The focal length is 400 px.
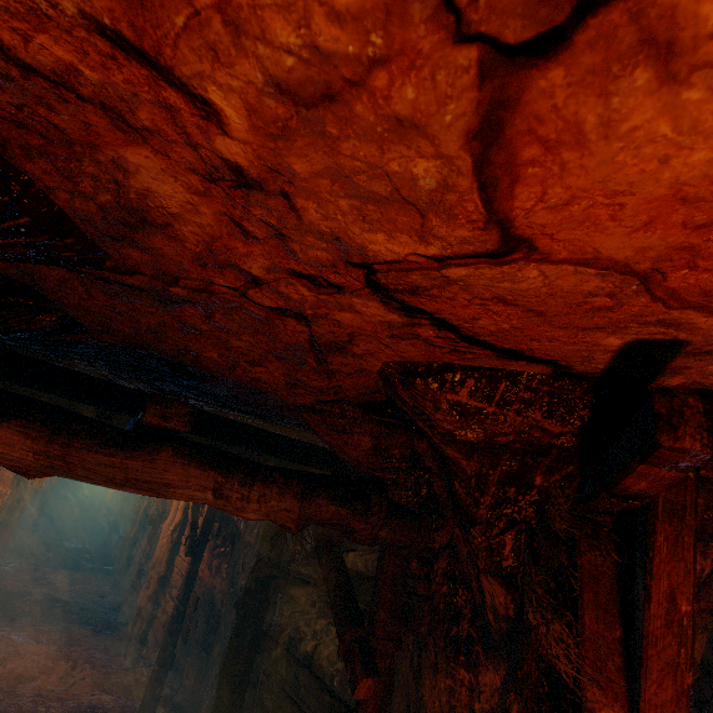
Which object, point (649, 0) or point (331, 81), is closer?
point (649, 0)

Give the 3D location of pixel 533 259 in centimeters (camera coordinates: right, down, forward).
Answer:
(48, -26, 108)

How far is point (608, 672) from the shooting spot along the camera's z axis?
196cm

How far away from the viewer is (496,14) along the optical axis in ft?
1.92

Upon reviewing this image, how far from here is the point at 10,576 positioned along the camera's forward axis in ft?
47.6

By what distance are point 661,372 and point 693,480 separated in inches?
17.7

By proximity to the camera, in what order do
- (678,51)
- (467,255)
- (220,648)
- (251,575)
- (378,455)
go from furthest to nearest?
1. (220,648)
2. (251,575)
3. (378,455)
4. (467,255)
5. (678,51)

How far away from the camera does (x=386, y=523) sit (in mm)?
2982

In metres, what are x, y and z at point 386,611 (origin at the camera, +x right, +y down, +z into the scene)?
(0.23, 1.94, 3.10)

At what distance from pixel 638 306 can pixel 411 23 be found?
1094 mm

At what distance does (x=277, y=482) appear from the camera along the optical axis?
8.68 feet

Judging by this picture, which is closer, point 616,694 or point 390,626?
point 616,694

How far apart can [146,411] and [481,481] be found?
6.51 ft

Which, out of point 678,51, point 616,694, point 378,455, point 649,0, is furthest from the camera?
point 378,455

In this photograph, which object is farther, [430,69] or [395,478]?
[395,478]

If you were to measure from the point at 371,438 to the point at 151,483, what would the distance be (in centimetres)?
145

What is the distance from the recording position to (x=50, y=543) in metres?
21.7

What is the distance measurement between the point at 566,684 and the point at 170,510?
12233 mm

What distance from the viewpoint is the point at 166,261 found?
67.5 inches

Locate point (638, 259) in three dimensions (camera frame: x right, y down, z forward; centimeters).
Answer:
(74, -26, 104)

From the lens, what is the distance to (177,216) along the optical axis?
146 centimetres

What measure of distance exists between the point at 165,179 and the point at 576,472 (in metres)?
2.34

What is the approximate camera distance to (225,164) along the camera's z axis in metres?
1.09
